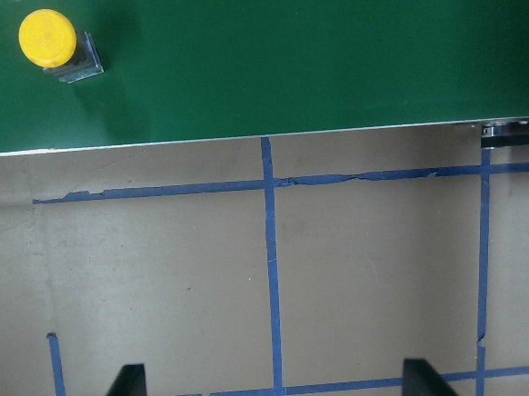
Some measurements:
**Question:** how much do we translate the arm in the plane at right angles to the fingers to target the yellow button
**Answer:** In the wrist camera view, aligning the jaws with the yellow button takes a move of 152 mm to the left and 173 mm up.

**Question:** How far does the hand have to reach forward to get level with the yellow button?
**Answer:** Ignoring sideways offset, the yellow button is ahead of the fingertips along the gripper's pointing direction by 166 mm.

